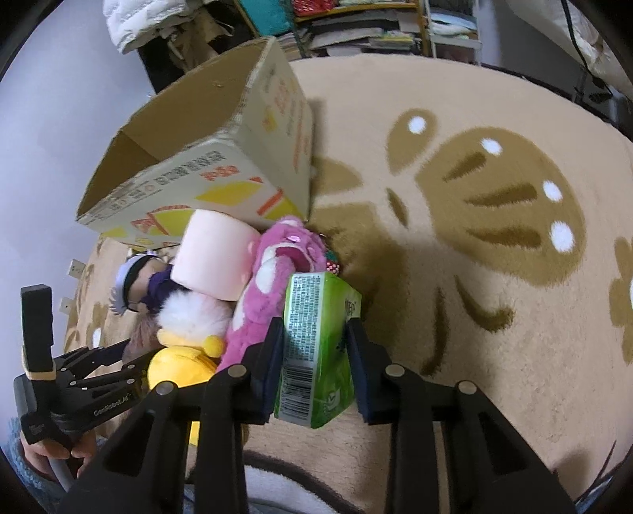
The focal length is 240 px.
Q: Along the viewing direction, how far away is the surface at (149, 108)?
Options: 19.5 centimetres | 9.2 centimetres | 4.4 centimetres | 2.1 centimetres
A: 19.5 centimetres
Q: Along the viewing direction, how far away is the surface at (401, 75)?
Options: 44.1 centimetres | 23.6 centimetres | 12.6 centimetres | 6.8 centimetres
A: 23.6 centimetres
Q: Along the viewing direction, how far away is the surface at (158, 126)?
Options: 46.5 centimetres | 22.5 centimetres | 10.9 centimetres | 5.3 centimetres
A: 22.5 centimetres
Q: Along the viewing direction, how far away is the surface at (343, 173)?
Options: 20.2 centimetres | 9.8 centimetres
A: 20.2 centimetres
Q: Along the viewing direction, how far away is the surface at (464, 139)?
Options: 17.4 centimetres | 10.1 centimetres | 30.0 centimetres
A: 17.4 centimetres
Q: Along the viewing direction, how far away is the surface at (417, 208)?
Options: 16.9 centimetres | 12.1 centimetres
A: 16.9 centimetres
